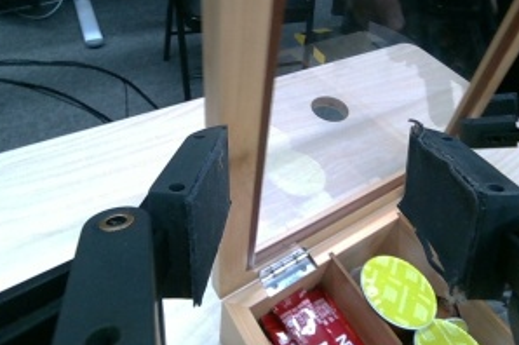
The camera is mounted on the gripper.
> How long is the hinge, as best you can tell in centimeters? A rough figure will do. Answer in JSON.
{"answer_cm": 4}
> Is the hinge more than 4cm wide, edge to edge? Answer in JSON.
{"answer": false}
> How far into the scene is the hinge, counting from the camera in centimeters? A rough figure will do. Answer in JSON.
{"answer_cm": 25}
